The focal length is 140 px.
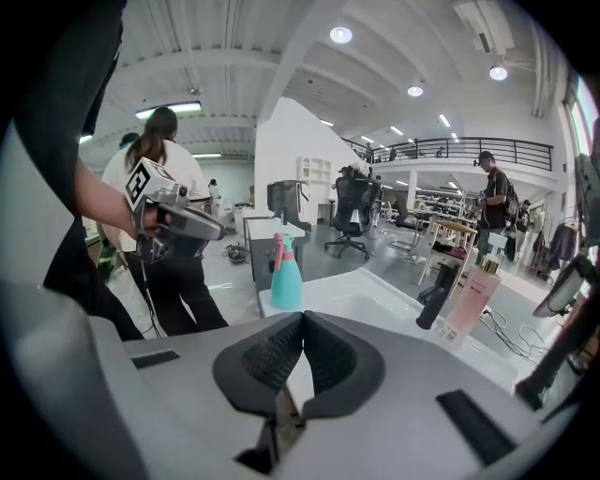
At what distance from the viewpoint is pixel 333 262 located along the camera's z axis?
6.174 ft

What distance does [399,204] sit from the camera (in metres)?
2.304

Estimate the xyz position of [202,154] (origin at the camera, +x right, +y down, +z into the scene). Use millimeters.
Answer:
(-3723, -3190, 4152)

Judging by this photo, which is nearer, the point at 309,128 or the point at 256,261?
the point at 256,261

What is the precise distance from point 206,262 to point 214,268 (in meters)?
0.311

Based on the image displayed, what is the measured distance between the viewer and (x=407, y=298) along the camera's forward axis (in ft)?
1.241

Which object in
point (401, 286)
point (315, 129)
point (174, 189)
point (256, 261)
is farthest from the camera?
point (315, 129)

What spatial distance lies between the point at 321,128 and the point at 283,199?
118.73 inches

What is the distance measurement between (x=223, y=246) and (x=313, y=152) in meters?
3.577

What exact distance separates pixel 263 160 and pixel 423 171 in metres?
6.160

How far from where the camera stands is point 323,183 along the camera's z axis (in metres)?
4.176

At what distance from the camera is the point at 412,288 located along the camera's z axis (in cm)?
122.6

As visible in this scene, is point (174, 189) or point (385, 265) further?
point (385, 265)

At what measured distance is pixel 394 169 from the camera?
5.434m

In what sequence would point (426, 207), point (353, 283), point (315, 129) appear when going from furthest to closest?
point (426, 207)
point (315, 129)
point (353, 283)

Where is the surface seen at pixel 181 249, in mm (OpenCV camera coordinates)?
(-219, 18, 211)

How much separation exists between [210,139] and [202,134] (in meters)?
0.417

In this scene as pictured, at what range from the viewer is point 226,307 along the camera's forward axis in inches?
53.25

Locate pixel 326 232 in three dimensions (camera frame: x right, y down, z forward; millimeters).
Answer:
(587, -190, 3367)

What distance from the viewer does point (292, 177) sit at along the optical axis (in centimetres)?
367.2

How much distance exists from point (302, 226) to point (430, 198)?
5.591 m

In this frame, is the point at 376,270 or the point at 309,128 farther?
the point at 309,128

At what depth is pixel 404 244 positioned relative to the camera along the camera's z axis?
100.68 inches
